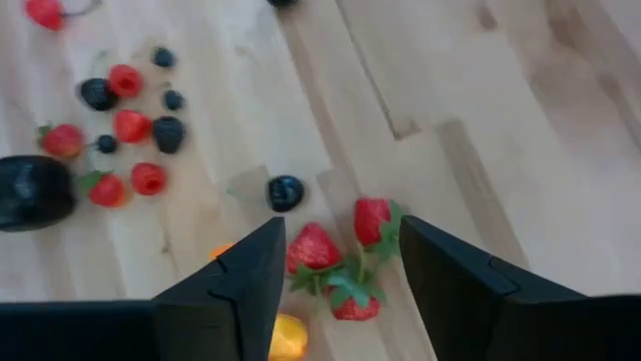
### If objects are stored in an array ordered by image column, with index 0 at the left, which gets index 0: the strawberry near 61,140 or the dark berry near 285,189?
The strawberry.

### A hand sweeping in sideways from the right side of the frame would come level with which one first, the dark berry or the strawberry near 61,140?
The dark berry.

